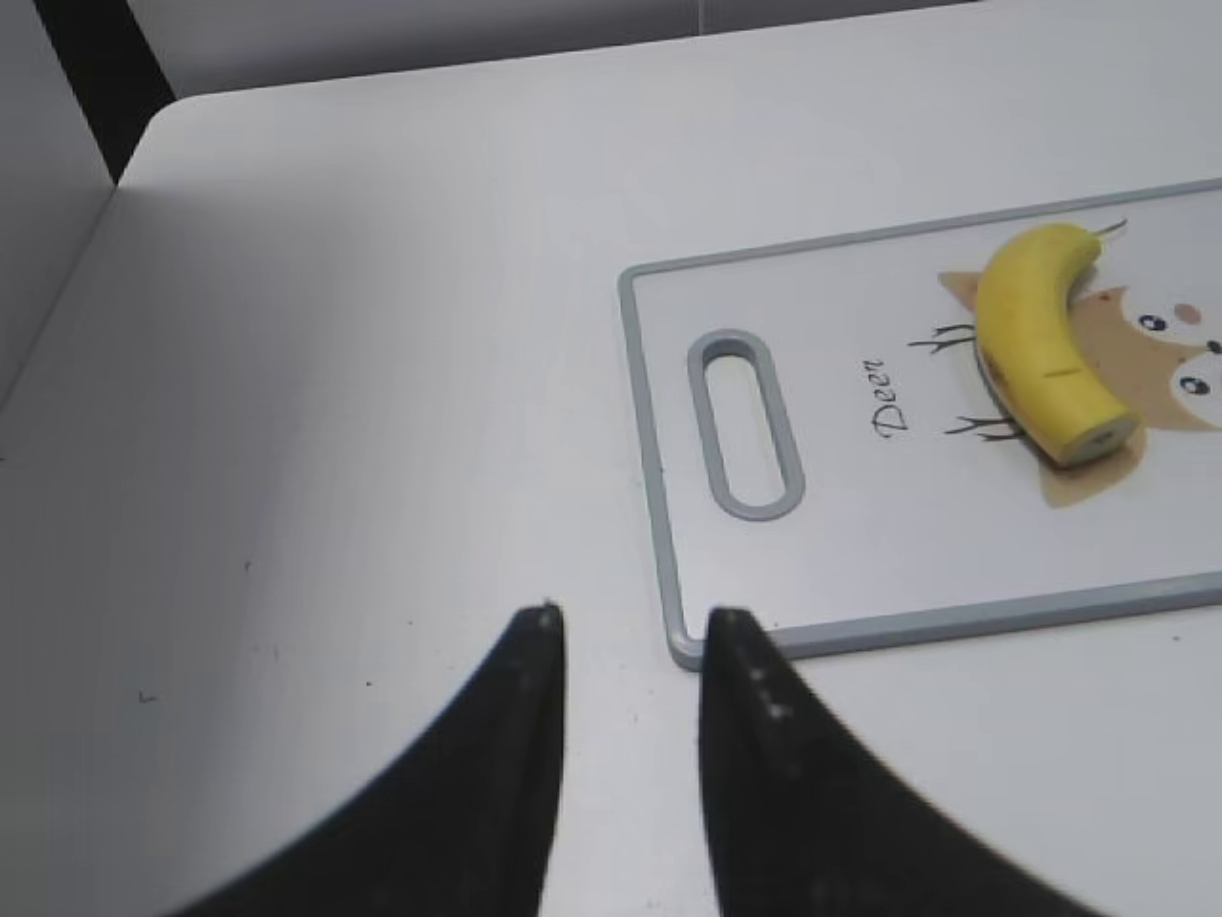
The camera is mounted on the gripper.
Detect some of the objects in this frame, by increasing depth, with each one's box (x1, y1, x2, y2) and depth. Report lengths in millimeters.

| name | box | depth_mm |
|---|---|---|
| white cutting board | [621, 183, 1222, 667] | 377 |
| yellow banana | [976, 224, 1140, 466] | 392 |

